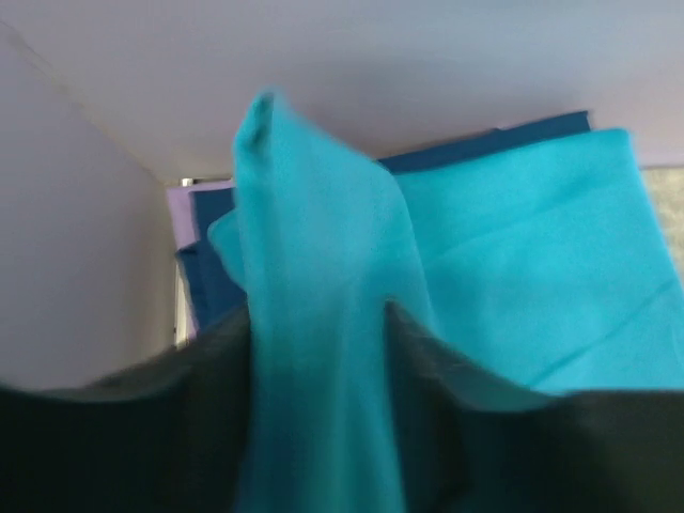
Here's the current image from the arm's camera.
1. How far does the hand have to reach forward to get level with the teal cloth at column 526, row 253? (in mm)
55mm
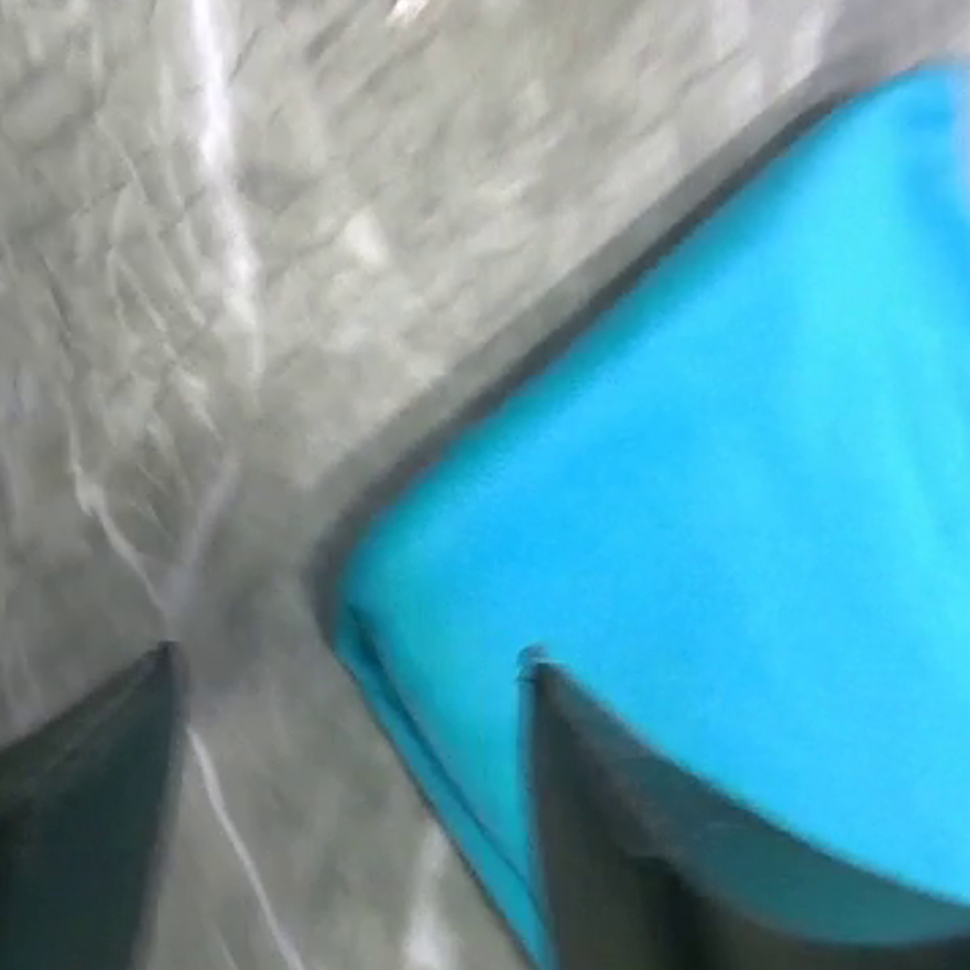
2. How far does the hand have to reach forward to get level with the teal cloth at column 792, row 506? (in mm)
89mm
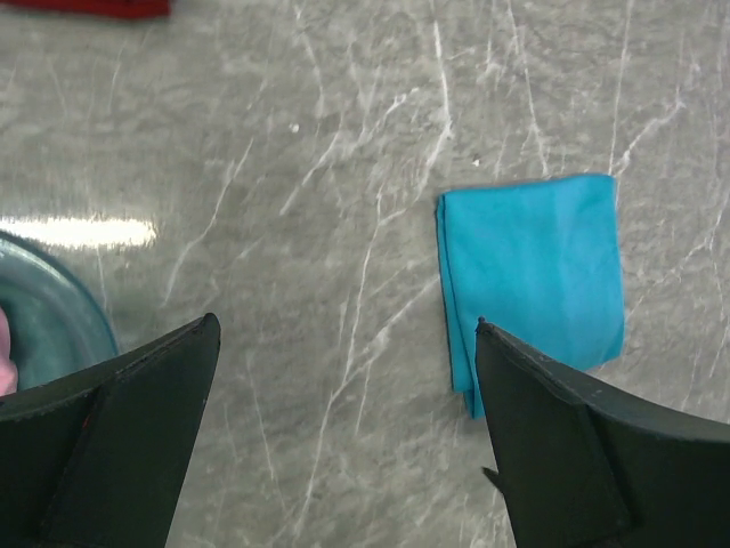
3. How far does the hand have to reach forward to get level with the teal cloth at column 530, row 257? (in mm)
209mm
